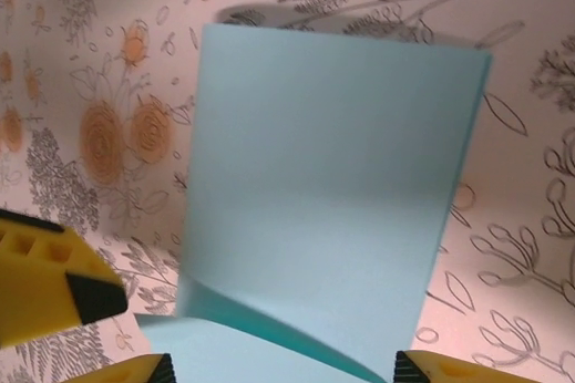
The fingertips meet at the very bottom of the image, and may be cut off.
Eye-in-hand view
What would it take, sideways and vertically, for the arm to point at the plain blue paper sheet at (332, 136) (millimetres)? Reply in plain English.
16 mm to the right and 35 mm up to line up with the plain blue paper sheet at (332, 136).
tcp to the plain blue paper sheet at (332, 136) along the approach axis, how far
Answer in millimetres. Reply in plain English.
62 mm from the fingertips.
